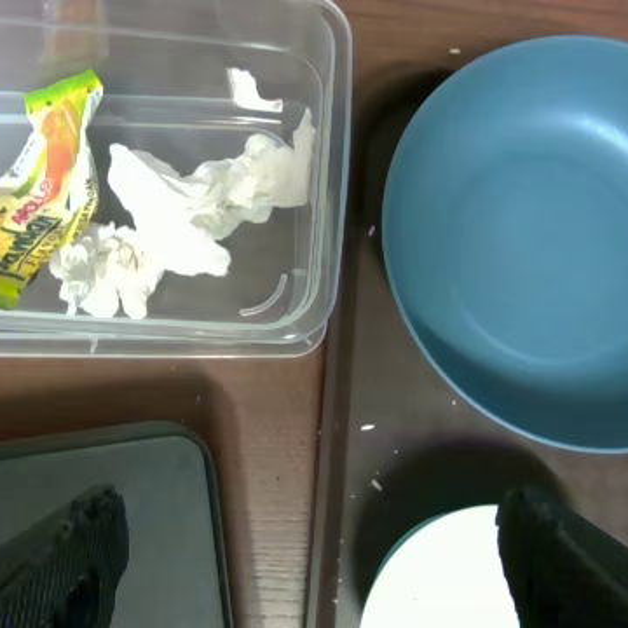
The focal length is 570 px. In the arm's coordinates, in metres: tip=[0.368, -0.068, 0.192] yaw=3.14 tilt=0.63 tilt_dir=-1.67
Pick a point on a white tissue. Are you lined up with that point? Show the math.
White tissue: pixel (189, 210)
Where the gripper would land, going straight down: (282, 447)
Gap right in the image ≈ -0.045 m
Gap up in the image ≈ 0.109 m
Image right, in the arm's axes = (cos(yaw), sin(yaw)) = (cos(3.14), sin(3.14)) = (-1.000, 0.002)
Image up, in the arm's axes = (-sin(yaw), cos(yaw)) = (-0.002, -1.000)
Move = gap right × image right + gap up × image up = -0.045 × (-1.000, 0.002) + 0.109 × (-0.002, -1.000) = (0.045, -0.109) m
Goal = tip + move = (0.368, -0.068) + (0.045, -0.109) = (0.413, -0.177) m
Length of the move = √(0.045² + (-0.109)²) = 0.118 m
Lined up (within 0.02 m)? 0.118 ≥ 0.02, so no
